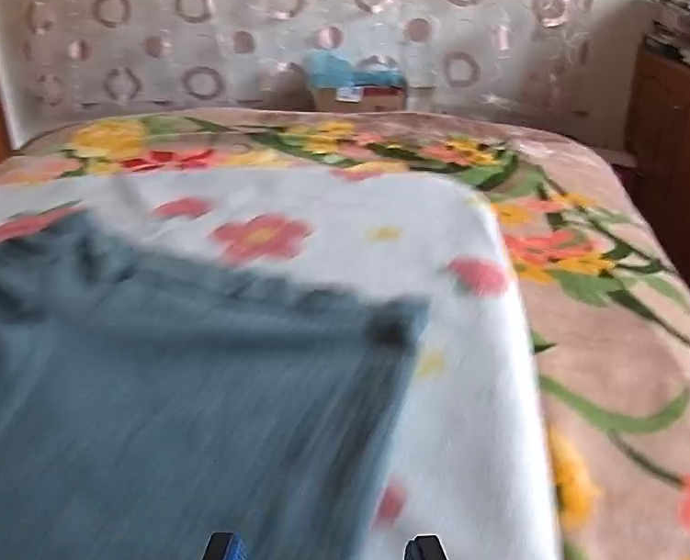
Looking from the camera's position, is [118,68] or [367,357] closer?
[367,357]

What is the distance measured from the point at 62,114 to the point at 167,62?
59.0cm

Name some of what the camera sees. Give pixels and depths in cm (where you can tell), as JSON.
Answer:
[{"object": "pink flowered blanket", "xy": [650, 379]}, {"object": "pants", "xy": [35, 443], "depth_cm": 21.2}]

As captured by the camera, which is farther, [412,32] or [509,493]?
[412,32]

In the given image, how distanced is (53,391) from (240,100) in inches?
88.91

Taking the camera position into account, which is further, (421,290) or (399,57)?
(399,57)

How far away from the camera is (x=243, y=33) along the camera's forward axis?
2178 millimetres

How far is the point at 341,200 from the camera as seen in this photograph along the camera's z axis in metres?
0.405

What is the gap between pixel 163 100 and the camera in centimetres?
234.2

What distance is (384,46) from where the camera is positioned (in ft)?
7.066

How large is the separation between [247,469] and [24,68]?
108.27 inches

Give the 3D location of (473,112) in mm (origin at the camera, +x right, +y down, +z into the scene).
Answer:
(514, -696, 2244)

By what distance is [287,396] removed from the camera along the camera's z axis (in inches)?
9.67

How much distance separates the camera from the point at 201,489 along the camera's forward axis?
201mm

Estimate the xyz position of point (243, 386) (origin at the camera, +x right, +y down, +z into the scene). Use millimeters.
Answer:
(-45, 47, 250)

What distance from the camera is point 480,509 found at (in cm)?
20.0

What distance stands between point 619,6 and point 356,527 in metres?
2.345

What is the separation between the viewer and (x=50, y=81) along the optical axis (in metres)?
2.313
